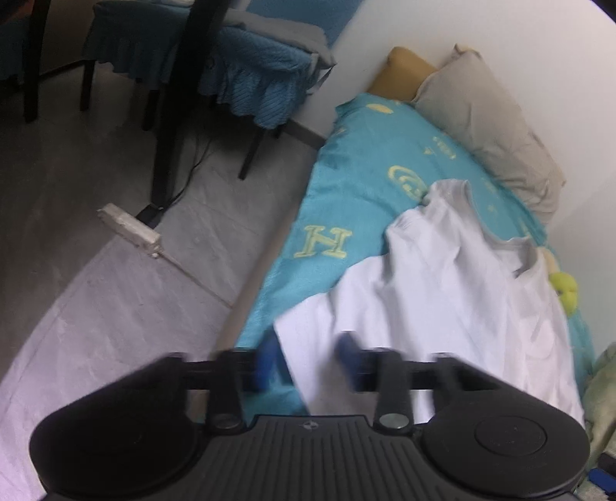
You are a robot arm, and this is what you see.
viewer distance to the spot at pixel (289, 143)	1.103 m
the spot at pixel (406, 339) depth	0.180 m
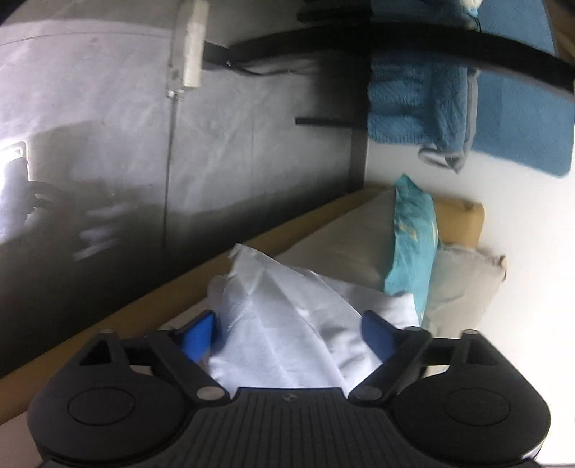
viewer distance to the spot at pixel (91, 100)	0.253 m
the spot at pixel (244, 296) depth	0.154 m
